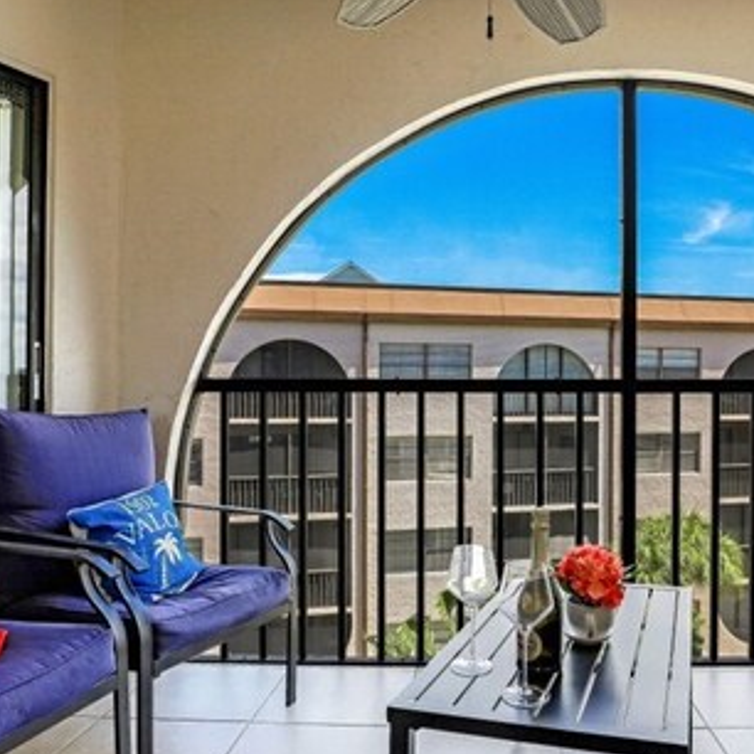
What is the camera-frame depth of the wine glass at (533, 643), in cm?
168.8
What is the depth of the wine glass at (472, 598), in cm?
190.2
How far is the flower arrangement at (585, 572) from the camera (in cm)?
188.1
